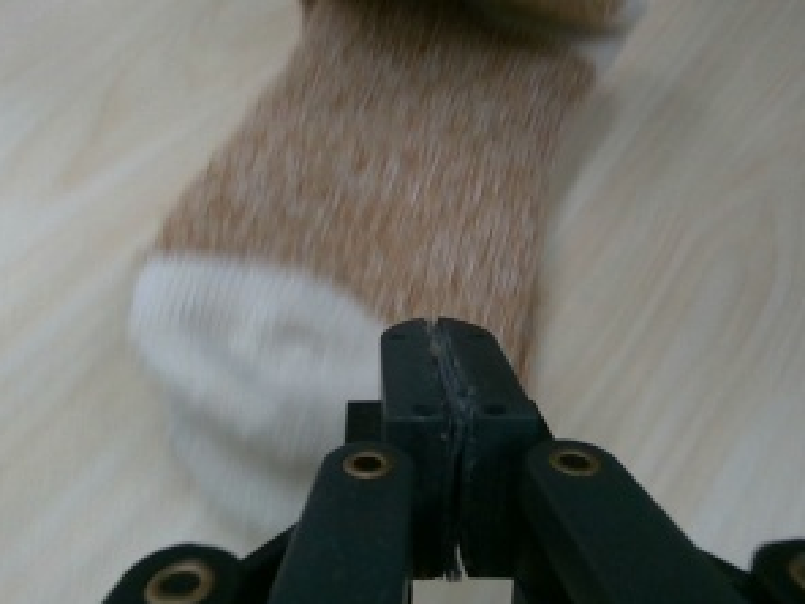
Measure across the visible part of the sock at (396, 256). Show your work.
Physical size ~ 10.9 cm
Edges: (185, 195), (533, 296)
Apparent size = sqrt((533 - 185)**2 + (296 - 195)**2) = 362 px
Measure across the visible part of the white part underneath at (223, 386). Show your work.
Physical size ~ 5.7 cm
Edges: (180, 454), (299, 272)
Apparent size = sqrt((299 - 180)**2 + (454 - 272)**2) = 217 px
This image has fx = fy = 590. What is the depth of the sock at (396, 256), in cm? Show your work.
Distance = focal length * physical size / apparent size = 590 * 10.9 / 362 = 17.8 cm
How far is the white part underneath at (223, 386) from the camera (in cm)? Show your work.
Distance = focal length * physical size / apparent size = 590 * 5.7 / 217 = 15.5 cm
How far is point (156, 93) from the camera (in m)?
0.203
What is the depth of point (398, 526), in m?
0.062
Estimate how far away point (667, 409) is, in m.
0.161
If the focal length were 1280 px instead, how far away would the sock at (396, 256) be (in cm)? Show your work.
Distance = focal length * physical size / apparent size = 1280 * 10.9 / 362 = 38.5 cm
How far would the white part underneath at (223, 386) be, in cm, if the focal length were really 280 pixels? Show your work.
Distance = focal length * physical size / apparent size = 280 * 5.7 / 217 = 7.4 cm
